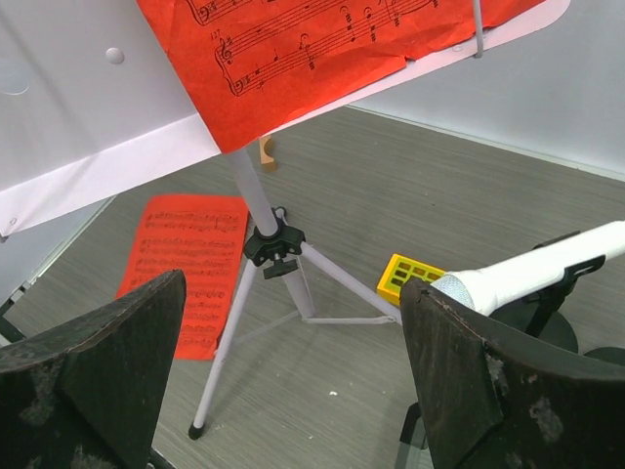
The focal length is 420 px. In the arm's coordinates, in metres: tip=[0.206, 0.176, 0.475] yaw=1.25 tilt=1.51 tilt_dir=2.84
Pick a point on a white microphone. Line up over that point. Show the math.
White microphone: pixel (546, 264)
Where the gripper would land: (373, 465)
Gap right in the picture ≈ 0.178 m
Gap up in the picture ≈ 0.122 m
Picture right, in the arm's axes = (cos(yaw), sin(yaw)) = (cos(1.25), sin(1.25)) = (0.315, 0.949)
Picture up, in the arm's axes = (-sin(yaw), cos(yaw)) = (-0.949, 0.315)
Move = gap right × picture right + gap up × picture up = 0.178 × (0.315, 0.949) + 0.122 × (-0.949, 0.315) = (-0.060, 0.207) m
New position = tip + move = (0.206, 0.176) + (-0.060, 0.207) = (0.146, 0.383) m
Distance to move = √((-0.060)² + 0.207²) = 0.216 m
Lined up to begin with (within 0.02 m)? 0.216 ≥ 0.02, so no
